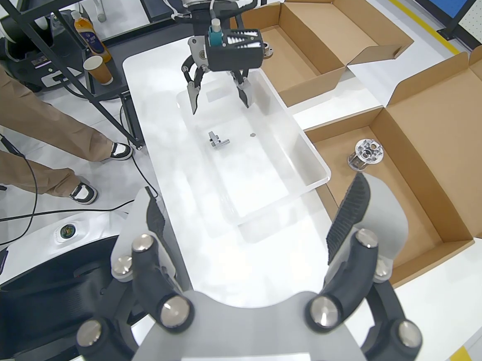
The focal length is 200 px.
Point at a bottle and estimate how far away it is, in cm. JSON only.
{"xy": [83, 26], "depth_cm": 72.0}
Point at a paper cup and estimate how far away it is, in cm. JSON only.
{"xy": [94, 66], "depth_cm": 73.6}
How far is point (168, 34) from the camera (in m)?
0.893
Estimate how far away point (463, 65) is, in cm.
39.1
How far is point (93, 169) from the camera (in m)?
1.084
